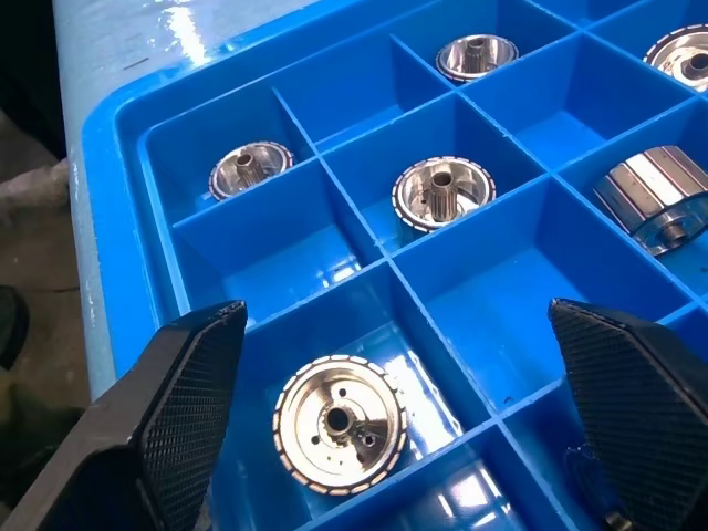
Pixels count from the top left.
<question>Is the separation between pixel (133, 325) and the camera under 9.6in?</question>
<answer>yes</answer>
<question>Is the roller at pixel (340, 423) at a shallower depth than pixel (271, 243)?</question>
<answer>yes</answer>
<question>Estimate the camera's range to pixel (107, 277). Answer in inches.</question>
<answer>roughly 4.8in</answer>
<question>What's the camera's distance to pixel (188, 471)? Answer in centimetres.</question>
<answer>roughly 6.9cm</answer>
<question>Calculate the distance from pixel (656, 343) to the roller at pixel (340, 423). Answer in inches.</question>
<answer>roughly 3.1in</answer>
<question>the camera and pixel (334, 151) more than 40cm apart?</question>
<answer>no</answer>
